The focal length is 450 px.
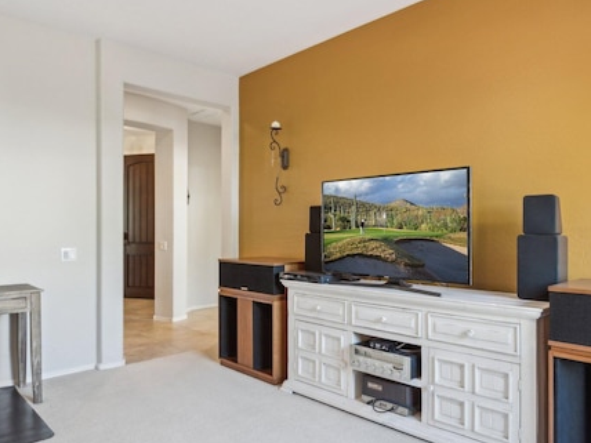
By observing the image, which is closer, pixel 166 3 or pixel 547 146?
pixel 547 146

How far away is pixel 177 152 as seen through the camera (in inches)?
243

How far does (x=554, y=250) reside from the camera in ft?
6.94

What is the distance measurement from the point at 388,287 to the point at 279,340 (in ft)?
3.69

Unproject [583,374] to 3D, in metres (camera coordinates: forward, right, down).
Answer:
(1.99, 1.38, 0.73)

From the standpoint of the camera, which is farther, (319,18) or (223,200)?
(223,200)

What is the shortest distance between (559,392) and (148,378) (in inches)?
120

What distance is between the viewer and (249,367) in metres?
3.77

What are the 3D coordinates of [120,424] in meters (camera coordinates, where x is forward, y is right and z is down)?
(2.85, -1.07, 1.26)

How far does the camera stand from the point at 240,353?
387 centimetres

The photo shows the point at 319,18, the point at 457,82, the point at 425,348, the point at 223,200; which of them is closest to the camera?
the point at 425,348

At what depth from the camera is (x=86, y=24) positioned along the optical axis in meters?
3.83

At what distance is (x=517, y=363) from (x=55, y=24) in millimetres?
4157

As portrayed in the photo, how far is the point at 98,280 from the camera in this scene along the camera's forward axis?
162 inches

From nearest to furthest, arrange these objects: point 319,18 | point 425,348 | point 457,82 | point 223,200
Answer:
point 425,348
point 457,82
point 319,18
point 223,200

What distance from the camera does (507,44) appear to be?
8.81 feet

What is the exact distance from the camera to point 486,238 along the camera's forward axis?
2.74 metres

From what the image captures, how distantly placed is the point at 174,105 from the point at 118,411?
4.12 m

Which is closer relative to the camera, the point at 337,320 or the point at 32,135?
the point at 337,320

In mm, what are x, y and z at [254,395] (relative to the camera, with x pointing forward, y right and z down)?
(3288, -290, 1281)

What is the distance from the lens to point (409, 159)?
324 cm

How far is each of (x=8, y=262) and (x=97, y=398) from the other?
1.30 m

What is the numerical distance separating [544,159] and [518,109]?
36 centimetres
